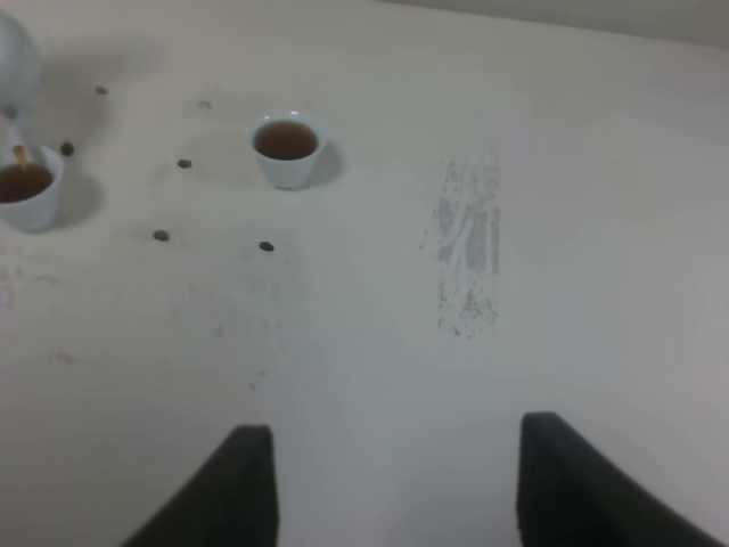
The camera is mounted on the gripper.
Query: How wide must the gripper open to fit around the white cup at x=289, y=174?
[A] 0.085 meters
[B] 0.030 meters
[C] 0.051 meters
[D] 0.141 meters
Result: [C] 0.051 meters
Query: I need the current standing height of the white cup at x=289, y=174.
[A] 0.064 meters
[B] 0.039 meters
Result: [B] 0.039 meters
